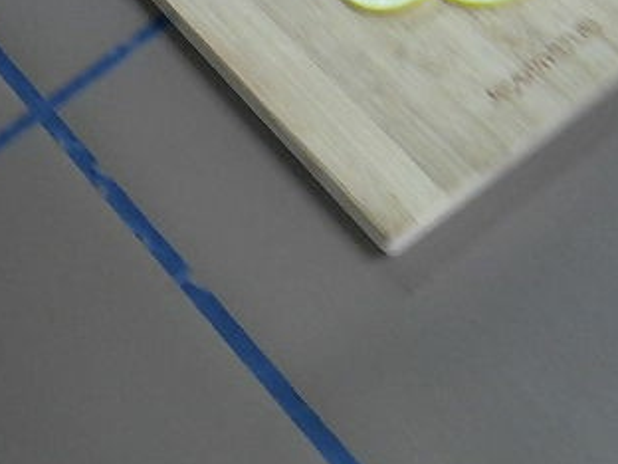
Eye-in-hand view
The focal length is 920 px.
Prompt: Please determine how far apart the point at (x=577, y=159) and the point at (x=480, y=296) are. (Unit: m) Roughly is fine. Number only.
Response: 0.09

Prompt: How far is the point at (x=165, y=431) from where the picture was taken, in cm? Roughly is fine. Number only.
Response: 40

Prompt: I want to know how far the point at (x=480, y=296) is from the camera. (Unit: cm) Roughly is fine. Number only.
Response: 42

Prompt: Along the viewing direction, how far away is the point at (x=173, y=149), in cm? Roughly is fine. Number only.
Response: 46

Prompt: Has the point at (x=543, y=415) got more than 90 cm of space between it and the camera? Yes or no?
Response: No.

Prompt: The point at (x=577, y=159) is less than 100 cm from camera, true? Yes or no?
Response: Yes.

